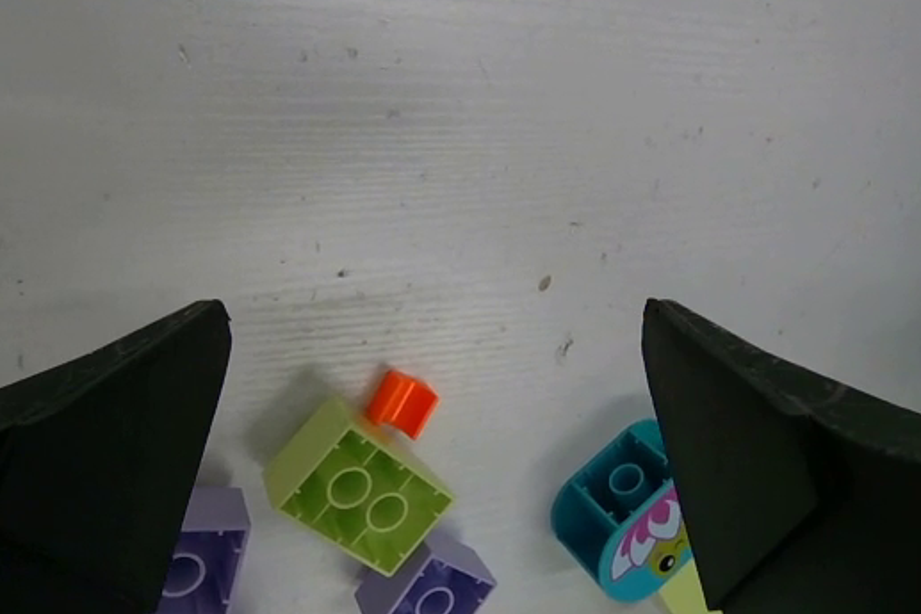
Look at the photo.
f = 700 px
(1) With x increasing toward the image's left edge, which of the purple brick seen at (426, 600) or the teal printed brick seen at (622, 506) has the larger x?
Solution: the purple brick
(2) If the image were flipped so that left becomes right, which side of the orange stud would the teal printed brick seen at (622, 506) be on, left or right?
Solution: left
